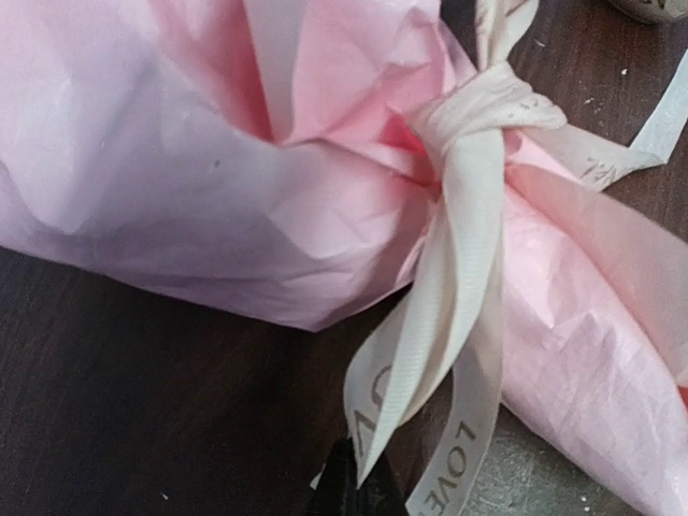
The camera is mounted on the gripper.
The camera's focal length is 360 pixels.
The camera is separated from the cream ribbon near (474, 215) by 7.4 cm.
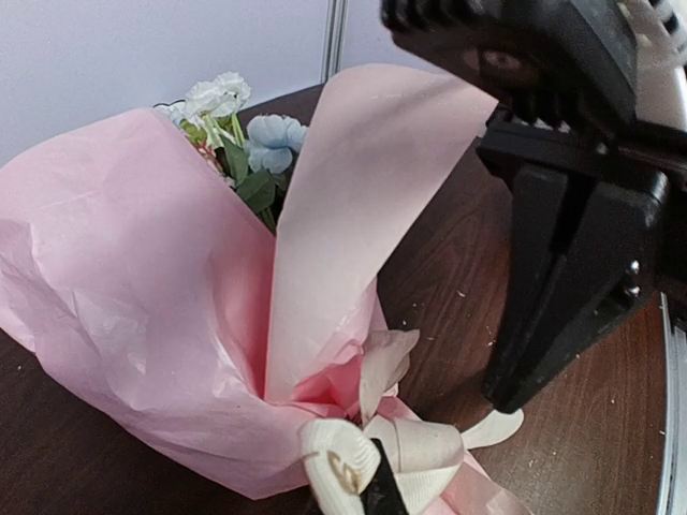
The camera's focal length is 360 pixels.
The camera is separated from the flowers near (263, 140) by 28.7 cm.
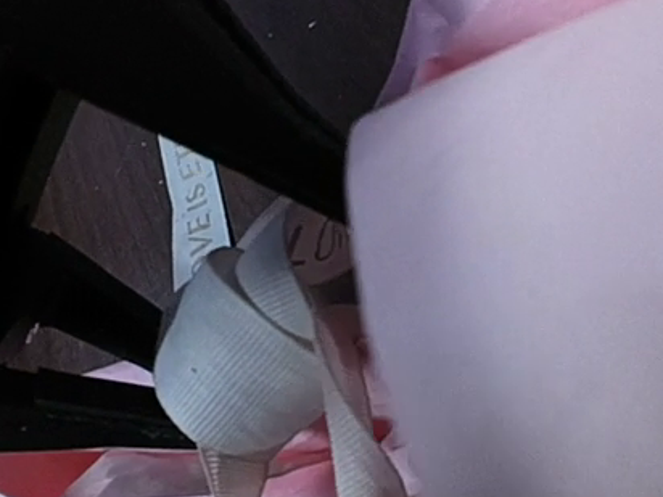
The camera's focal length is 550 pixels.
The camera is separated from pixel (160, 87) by 6.4 cm.
